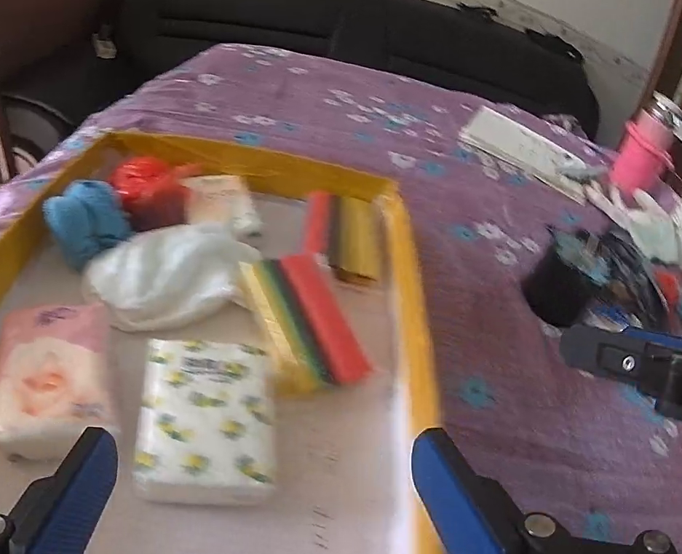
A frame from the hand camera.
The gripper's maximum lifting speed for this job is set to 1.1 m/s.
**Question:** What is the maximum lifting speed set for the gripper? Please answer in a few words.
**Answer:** 1.1 m/s

**Question:** Distance from the spot located at (523, 449) to the crumpled cloth located at (167, 273)?
**Answer:** Looks like 22.3 cm.

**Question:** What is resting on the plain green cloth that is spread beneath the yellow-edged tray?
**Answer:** The cloth beneath the tray is purple with a floral pattern, not plain green.

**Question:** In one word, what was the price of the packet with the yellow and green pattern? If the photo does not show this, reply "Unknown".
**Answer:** Unknown

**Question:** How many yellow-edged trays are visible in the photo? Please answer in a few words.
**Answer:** One yellow-edged tray

